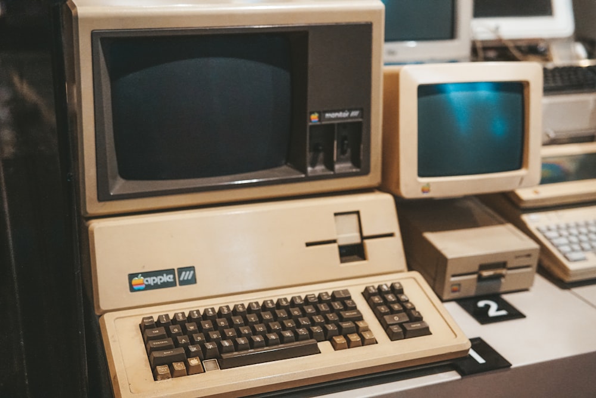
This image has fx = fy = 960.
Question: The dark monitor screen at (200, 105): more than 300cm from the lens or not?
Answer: no

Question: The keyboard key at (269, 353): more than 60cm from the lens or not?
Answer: yes

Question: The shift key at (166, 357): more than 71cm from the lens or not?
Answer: yes

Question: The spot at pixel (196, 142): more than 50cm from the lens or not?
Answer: yes

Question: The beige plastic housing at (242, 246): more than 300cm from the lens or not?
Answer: no

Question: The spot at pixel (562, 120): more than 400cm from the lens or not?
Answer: no

